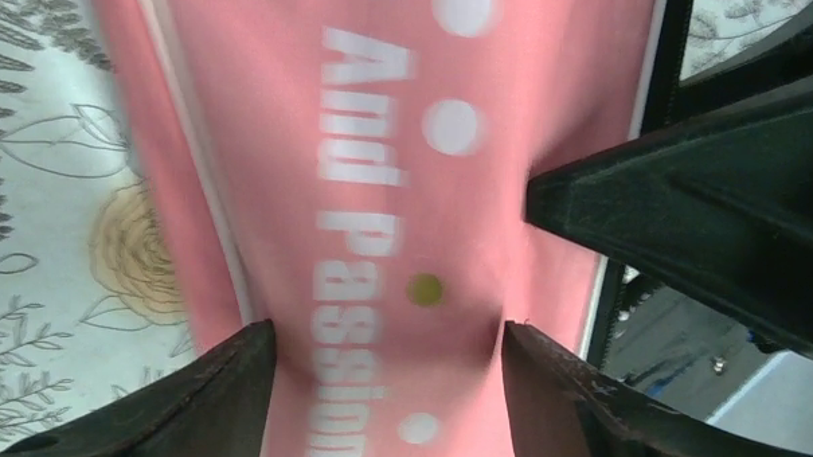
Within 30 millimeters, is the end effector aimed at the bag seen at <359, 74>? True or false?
false

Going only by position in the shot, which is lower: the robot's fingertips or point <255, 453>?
point <255, 453>

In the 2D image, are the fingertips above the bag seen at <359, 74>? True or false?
false

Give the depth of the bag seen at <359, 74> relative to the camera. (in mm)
130

